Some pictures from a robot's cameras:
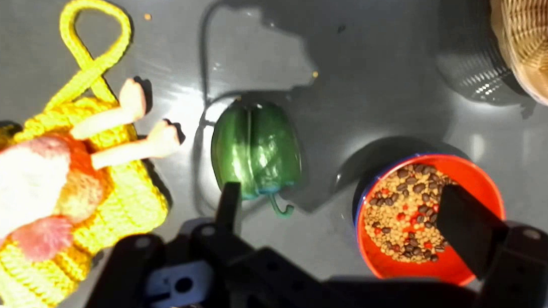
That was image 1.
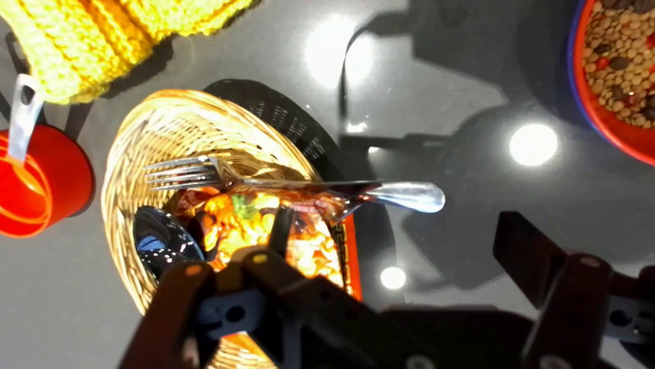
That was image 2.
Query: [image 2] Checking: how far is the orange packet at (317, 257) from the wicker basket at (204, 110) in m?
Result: 0.116 m
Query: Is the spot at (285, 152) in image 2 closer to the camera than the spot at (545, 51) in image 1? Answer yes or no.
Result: Yes
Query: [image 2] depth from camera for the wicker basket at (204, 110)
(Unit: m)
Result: 0.238 m
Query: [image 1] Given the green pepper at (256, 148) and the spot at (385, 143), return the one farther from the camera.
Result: The spot at (385, 143)
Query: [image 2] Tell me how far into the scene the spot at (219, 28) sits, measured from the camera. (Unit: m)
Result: 0.273 m
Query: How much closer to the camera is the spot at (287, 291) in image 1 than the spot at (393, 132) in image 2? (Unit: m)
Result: 0.196 m
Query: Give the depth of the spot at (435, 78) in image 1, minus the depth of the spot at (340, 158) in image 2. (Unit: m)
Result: 0.083 m
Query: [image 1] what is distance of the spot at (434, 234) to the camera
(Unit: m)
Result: 0.392 m
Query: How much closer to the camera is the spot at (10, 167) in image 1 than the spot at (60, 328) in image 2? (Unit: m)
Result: 0.152 m
